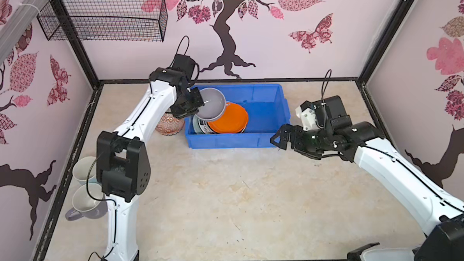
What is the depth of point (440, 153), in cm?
85.3
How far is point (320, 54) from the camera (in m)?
1.197
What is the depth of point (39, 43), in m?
0.845
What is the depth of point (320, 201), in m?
0.898
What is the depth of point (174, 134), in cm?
101.5
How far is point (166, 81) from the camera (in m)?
0.672
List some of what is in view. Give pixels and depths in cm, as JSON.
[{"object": "black wire basket", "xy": [62, 18], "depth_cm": 97.7}]
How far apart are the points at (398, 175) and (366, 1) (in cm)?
75.3
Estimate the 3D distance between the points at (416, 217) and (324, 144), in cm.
23.7
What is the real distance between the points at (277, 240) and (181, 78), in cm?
54.9
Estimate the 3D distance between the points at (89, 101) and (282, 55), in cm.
85.6
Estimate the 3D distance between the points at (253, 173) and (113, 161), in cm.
51.7
